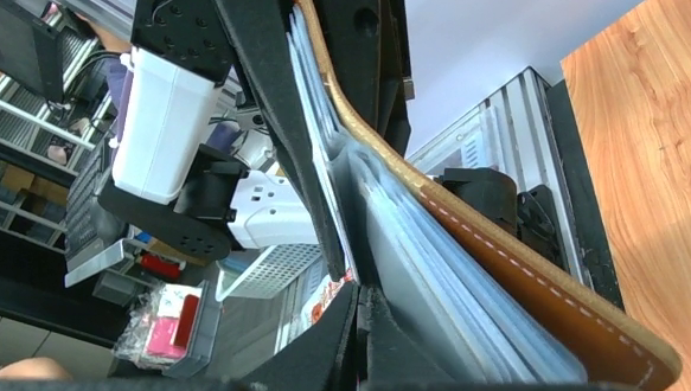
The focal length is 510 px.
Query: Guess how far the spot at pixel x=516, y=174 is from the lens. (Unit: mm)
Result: Approx. 609 mm
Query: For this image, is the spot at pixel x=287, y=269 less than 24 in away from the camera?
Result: Nope
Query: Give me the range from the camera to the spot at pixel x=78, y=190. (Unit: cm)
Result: Approx. 79.9 cm
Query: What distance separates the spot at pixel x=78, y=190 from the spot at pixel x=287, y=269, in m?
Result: Approx. 0.358 m
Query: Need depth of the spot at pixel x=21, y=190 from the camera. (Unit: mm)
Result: Approx. 4239 mm
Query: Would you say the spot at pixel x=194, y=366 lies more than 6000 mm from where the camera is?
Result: Nope
